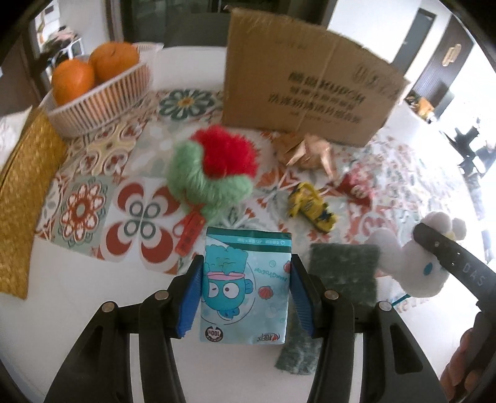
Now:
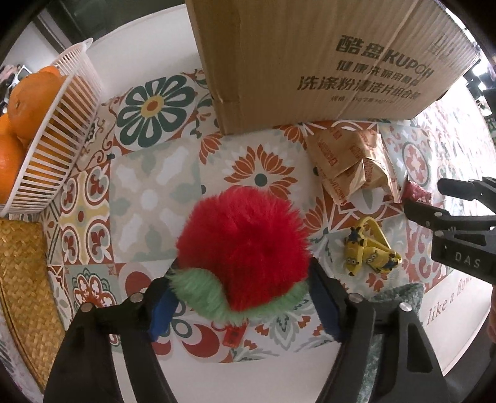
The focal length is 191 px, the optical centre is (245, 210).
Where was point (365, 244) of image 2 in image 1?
[301, 191]
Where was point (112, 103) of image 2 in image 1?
[159, 93]
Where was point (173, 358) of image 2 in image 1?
[125, 261]
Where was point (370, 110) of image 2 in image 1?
[320, 128]
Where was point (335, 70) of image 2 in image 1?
[289, 92]
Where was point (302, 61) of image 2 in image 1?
[272, 83]
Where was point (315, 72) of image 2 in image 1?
[277, 92]
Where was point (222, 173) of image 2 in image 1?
hidden
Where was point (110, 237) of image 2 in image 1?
[126, 160]
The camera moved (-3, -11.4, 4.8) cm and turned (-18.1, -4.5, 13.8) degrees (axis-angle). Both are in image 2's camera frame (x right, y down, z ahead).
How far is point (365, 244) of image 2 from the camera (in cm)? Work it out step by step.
Match in image 1: (301, 191)
Lens distortion: too large to triangulate
Depth ≈ 11.7 cm
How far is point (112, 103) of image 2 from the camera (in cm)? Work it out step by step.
Match in image 1: (159, 93)
Lens distortion: too large to triangulate
Depth ≈ 16.1 cm
